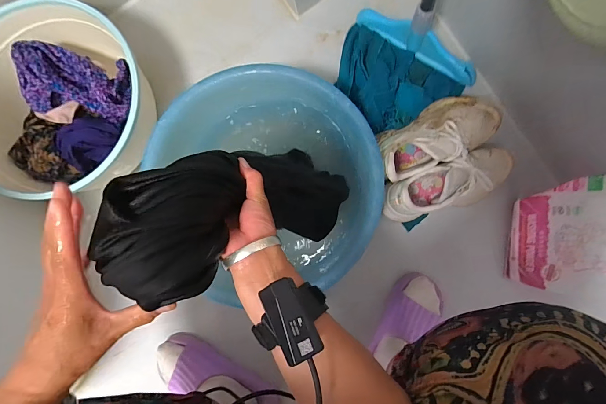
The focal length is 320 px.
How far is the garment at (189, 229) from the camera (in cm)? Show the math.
Edge pixels: (90, 261), (342, 176)
Actual span parallel to the image plane ≈ 33.3 cm
Span in pixels = √((342 − 90)² + (261 − 176)²) = 266 px
Distance from the camera = focal length × actual span / span in pixels = 320 × 33.3 / 266 = 40.1 cm
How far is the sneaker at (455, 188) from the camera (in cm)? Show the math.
Edge pixels: (384, 202), (512, 166)
Actual span parallel to the image plane ≈ 24.1 cm
Span in pixels = √((512 − 384)² + (202 − 166)²) = 133 px
Distance from the camera = focal length × actual span / span in pixels = 320 × 24.1 / 133 = 58.0 cm
